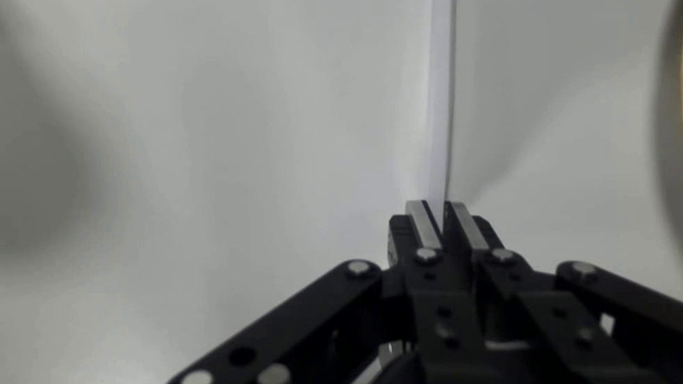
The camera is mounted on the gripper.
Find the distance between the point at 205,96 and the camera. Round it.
Around 6in.

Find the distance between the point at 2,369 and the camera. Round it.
Around 8in.

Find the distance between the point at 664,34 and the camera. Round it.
Around 6in.

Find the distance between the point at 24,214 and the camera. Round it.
Around 7in.

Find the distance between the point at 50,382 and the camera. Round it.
Around 8in.

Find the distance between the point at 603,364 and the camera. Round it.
Around 3in.

